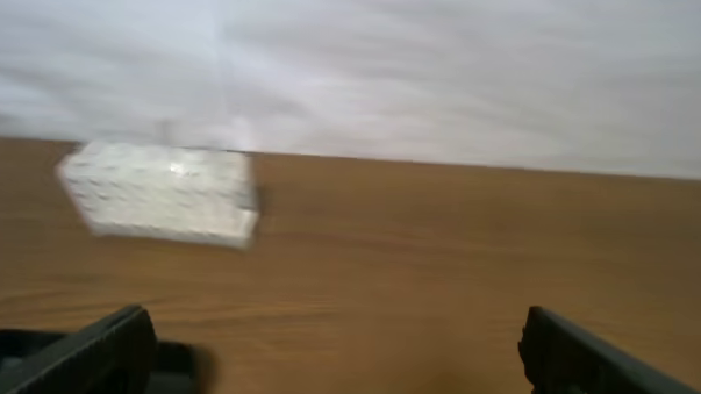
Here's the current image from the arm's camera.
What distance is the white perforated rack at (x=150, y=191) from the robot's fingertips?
34.8 cm
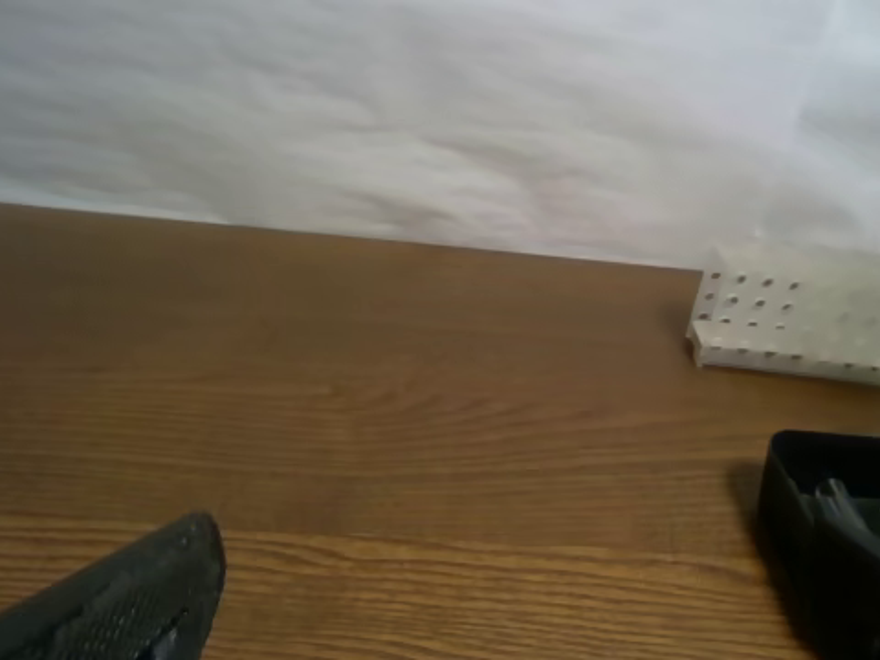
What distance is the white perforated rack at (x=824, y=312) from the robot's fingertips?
44.8 cm
